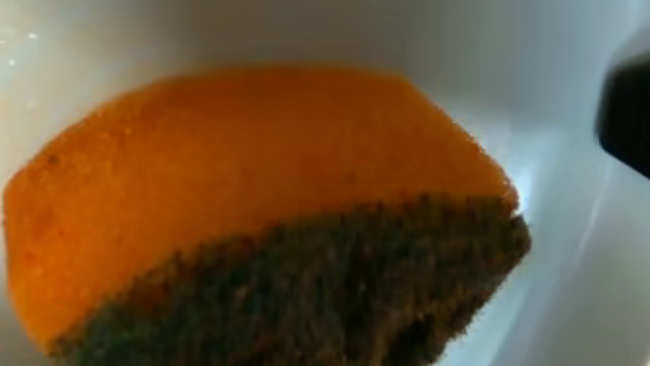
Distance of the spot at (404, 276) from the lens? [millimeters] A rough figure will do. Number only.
72
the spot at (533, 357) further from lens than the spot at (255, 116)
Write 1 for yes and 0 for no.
1
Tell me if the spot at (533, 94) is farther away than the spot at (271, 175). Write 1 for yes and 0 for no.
1
